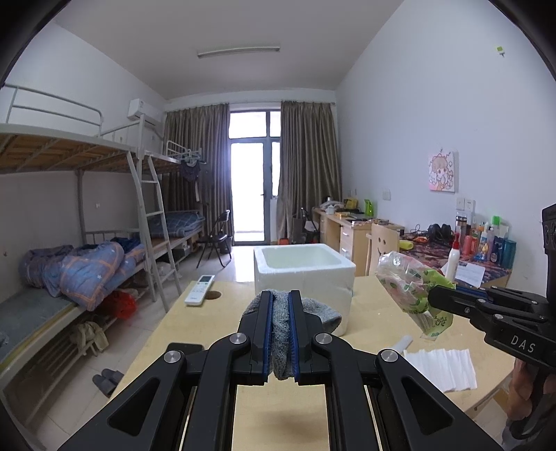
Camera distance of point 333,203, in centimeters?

It's roughly 308.5 centimeters from the lens.

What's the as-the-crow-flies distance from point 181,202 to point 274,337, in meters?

Looks like 4.071 meters.

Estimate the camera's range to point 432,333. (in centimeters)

Point 432,333 sits about 13.6 centimeters away.

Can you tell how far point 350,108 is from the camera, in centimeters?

281.6 centimeters or so.

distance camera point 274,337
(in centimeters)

Looks like 9.5 centimeters.

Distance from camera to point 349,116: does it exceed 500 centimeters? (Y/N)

N

